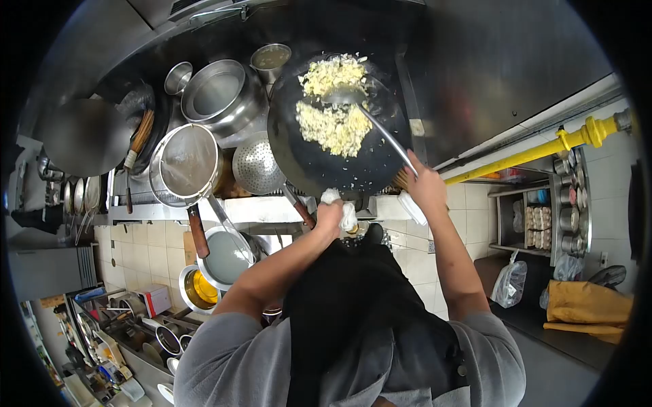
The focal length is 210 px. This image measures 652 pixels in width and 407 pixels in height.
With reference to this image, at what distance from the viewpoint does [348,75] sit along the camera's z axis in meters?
0.549

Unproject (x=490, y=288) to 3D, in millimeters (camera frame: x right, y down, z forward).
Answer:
(1193, 560, 1090)

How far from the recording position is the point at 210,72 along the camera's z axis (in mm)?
665

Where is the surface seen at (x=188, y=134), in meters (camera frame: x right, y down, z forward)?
(-0.460, -0.258, 0.550)

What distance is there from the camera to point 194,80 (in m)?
0.643

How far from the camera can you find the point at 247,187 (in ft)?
2.450

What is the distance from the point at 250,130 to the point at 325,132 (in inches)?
14.82

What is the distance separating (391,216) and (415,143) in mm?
301

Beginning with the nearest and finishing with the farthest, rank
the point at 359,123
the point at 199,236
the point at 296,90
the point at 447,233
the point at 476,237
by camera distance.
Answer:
the point at 447,233 → the point at 199,236 → the point at 296,90 → the point at 359,123 → the point at 476,237

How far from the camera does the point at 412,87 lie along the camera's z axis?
737 mm

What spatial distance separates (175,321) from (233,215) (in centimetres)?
60.4

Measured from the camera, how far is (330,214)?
1.686 ft

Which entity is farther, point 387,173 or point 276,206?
point 276,206

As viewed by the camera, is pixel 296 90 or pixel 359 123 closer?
pixel 296 90

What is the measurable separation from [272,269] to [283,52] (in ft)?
2.777

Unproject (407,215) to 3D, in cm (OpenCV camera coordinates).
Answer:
(29.1, 1.5, 71.5)

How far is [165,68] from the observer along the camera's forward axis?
0.605 metres

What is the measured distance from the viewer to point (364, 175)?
25.67 inches

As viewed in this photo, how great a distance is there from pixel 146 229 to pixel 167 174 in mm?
1399

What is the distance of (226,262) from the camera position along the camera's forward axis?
0.850 m

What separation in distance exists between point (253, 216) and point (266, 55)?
693 mm

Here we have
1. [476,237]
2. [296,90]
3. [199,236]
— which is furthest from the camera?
[476,237]

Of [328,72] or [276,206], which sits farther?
[276,206]
